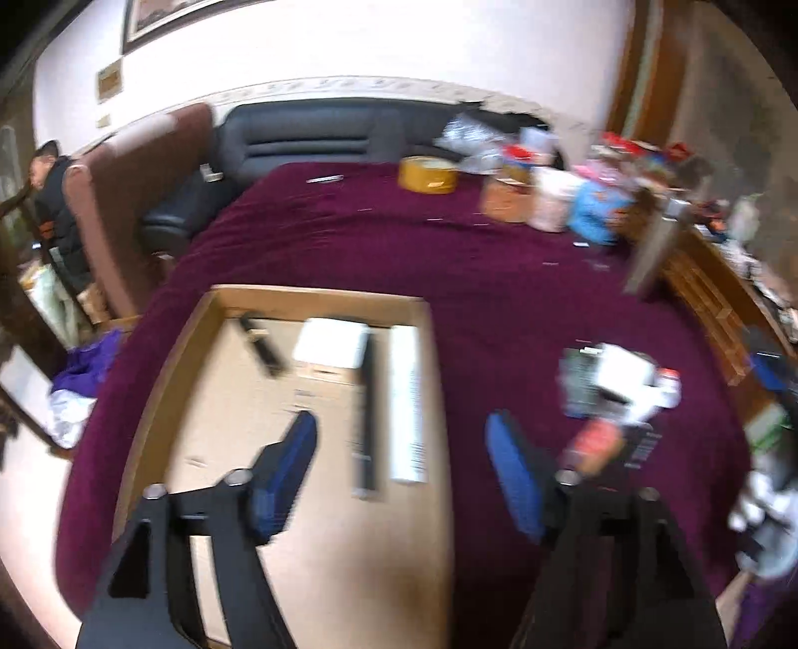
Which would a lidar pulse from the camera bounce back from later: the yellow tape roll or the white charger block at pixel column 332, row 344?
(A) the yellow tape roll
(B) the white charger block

A

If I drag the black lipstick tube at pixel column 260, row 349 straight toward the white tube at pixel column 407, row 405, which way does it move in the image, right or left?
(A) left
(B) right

B

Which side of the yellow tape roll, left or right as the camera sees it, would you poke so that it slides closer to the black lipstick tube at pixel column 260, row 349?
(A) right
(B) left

A

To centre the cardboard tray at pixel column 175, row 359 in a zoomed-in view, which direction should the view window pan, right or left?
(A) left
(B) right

A

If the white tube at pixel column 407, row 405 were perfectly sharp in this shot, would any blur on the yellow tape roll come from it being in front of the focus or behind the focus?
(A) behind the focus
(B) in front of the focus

A

